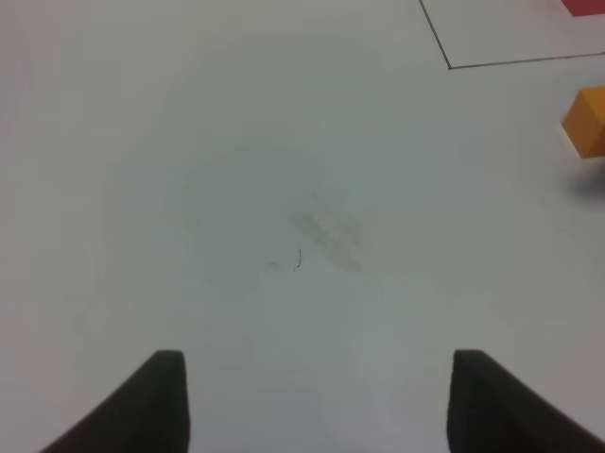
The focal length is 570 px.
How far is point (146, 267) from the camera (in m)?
0.382
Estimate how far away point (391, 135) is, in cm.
44.5
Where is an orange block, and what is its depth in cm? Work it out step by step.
Position in the image: (588, 120)
Opposite edges: (583, 89), (583, 158)
Span in pixels = 158 - 89 = 69 px
True span: about 5.0 cm
Distance = focal length * true span / span in pixels = 570 * 5.0 / 69 = 41.3 cm
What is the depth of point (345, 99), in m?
0.468
